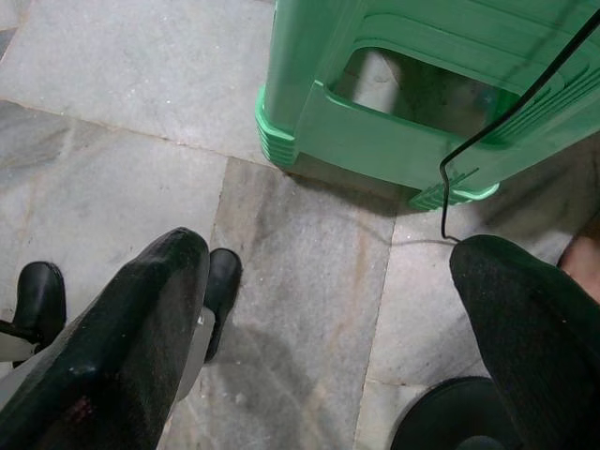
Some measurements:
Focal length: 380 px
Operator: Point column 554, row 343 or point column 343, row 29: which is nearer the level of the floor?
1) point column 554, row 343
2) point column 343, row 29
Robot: 2) point column 343, row 29
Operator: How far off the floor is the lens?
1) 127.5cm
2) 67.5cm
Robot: 2) 67.5cm
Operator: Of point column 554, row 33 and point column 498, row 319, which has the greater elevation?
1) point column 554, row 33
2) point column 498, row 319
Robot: 2) point column 498, row 319
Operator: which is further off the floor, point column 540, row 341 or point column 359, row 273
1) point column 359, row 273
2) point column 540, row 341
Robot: 2) point column 540, row 341
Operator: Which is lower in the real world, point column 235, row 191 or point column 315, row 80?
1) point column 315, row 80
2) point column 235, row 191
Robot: 2) point column 235, row 191
